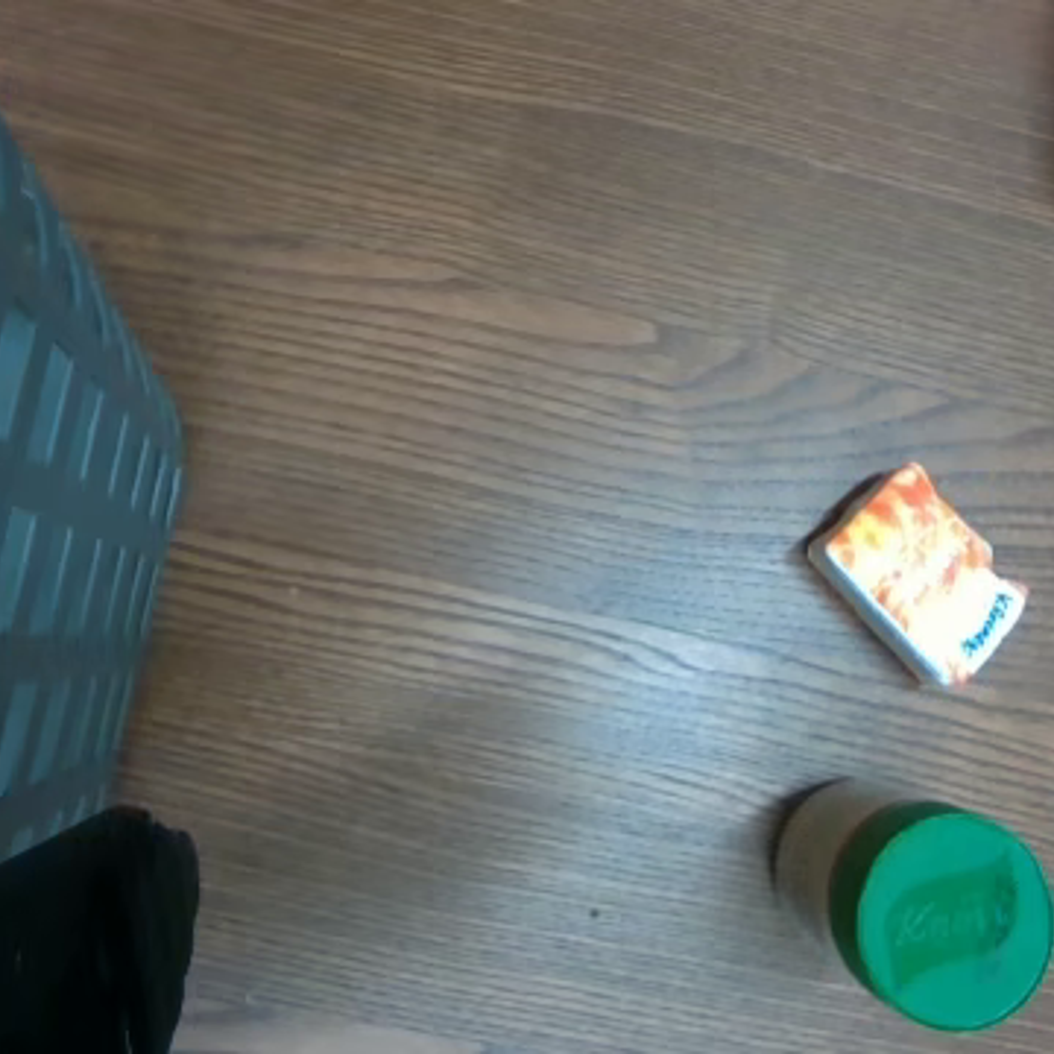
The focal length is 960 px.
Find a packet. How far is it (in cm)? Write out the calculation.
Position in the image: (903, 557)
Edges: (855, 502), (992, 654)
Size in pixels = sqrt((992 - 855)**2 + (654 - 502)**2) = 205 px
Actual size ~ 7.8 cm
Distance from the camera = focal length * actual size / size in pixels = 960 * 7.8 / 205 = 36.5 cm
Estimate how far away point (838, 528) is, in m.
0.368
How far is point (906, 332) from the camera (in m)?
0.410
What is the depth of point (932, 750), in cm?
38.5
